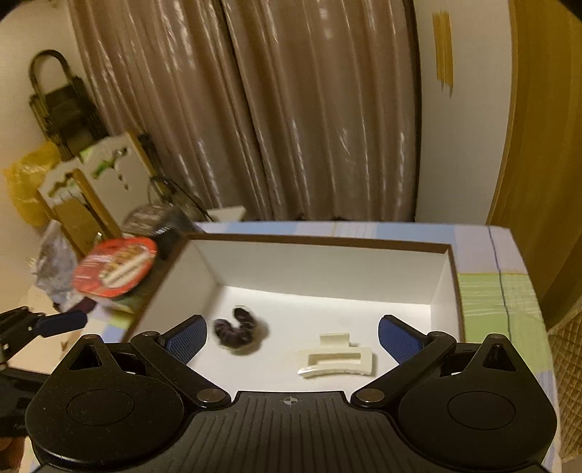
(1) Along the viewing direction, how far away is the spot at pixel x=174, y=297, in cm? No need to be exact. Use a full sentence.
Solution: The estimated depth of the spot at pixel x=174, y=297 from the camera is 34 centimeters.
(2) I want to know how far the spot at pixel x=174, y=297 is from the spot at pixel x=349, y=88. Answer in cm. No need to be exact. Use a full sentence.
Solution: Between the spot at pixel x=174, y=297 and the spot at pixel x=349, y=88, the distance is 110 centimeters.
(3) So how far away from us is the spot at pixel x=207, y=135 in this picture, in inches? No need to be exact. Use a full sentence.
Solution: The distance between the lens and the spot at pixel x=207, y=135 is 51 inches.
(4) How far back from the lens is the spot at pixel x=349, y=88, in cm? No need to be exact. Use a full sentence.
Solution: The spot at pixel x=349, y=88 appears at a camera distance of 101 centimeters.
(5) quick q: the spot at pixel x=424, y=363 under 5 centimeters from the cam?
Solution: no
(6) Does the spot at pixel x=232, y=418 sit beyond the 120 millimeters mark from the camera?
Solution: no
